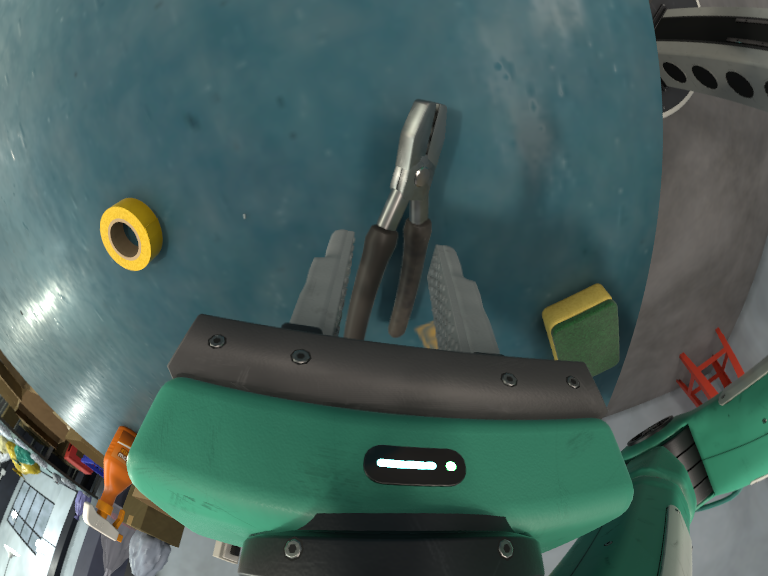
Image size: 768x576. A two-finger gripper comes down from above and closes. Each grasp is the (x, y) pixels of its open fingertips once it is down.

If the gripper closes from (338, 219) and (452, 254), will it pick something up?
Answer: Yes

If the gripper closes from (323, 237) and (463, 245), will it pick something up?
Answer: Yes

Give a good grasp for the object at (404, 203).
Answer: [[347, 228], [443, 248]]

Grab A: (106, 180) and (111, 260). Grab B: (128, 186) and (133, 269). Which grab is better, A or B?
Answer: B

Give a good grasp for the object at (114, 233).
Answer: [[110, 193], [159, 268]]

